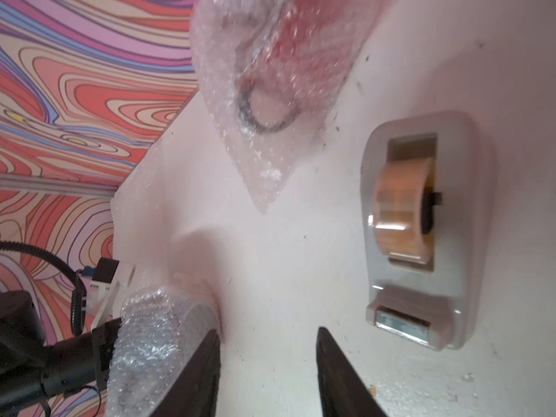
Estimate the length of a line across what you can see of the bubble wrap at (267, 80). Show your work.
Actual size ≈ 13.5 cm
Opposite edges: (191, 44), (329, 110)
Size in the image = √((329 - 191)² + (110 - 44)²) = 153 px
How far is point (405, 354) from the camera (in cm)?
16.0
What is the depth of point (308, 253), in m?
0.222
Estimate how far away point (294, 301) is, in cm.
22.9
